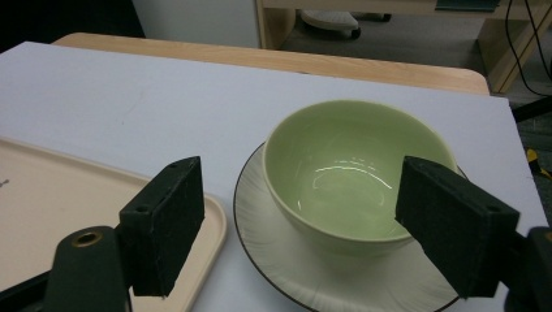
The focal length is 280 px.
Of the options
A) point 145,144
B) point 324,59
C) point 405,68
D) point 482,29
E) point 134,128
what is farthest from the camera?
point 482,29

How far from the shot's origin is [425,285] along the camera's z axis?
0.180m

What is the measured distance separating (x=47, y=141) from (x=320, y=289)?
0.344 m

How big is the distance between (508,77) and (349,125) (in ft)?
4.305

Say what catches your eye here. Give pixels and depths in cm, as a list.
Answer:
- green bowl [354, 178]: 23.7 cm

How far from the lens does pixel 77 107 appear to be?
37.1 centimetres

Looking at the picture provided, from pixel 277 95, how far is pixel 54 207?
0.849ft

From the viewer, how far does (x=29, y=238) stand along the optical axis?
0.770 feet

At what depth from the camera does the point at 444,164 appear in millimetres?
179

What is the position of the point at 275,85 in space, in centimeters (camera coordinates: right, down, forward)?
(0.1, -9.4, 37.1)

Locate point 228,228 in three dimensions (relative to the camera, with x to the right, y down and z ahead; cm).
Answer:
(-3.8, 5.8, 23.1)

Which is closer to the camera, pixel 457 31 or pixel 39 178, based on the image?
pixel 39 178

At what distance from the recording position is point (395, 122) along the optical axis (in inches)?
8.39

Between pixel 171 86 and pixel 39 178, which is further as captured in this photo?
pixel 171 86

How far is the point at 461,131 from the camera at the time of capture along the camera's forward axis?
0.939 feet

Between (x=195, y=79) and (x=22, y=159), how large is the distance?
21.7 centimetres

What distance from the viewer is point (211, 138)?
30.7cm

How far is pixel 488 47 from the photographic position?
1.329 metres
